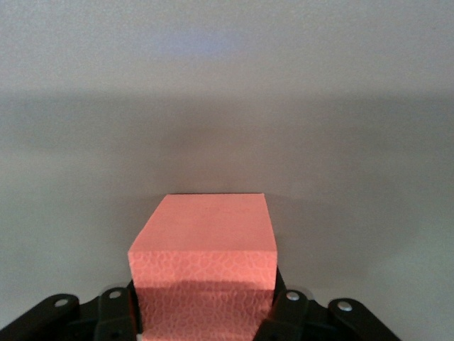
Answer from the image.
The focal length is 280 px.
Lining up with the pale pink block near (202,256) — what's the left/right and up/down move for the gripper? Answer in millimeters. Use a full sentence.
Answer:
The horizontal and vertical correction to target the pale pink block near (202,256) is 0 millimetres to the left and 34 millimetres up.
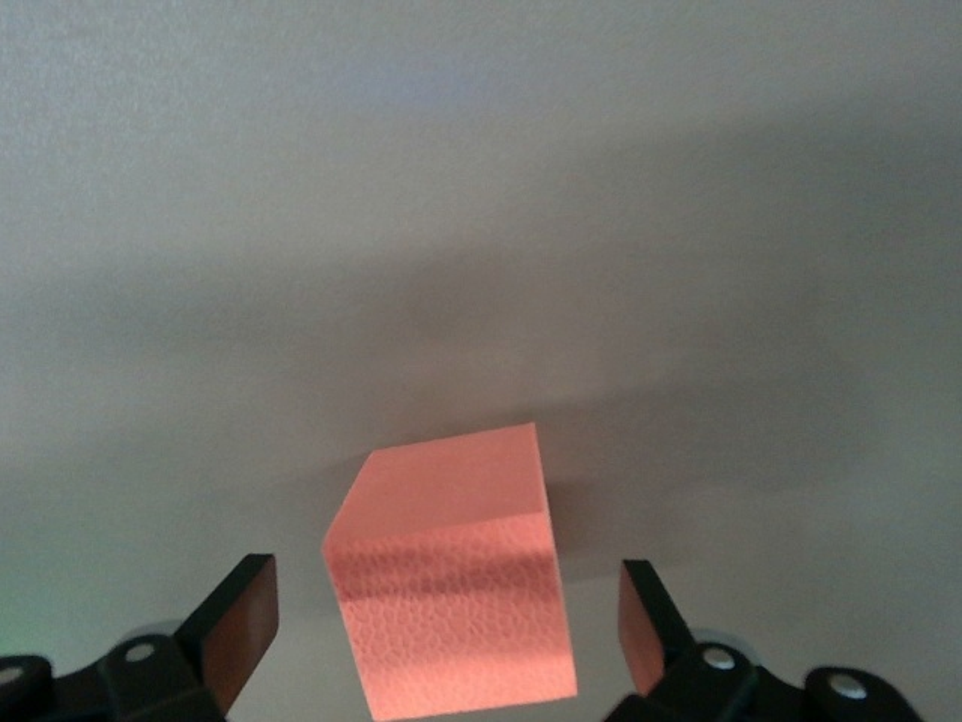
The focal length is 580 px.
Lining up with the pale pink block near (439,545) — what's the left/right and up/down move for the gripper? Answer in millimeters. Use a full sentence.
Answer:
The horizontal and vertical correction to target the pale pink block near (439,545) is 1 millimetre to the left and 20 millimetres up.
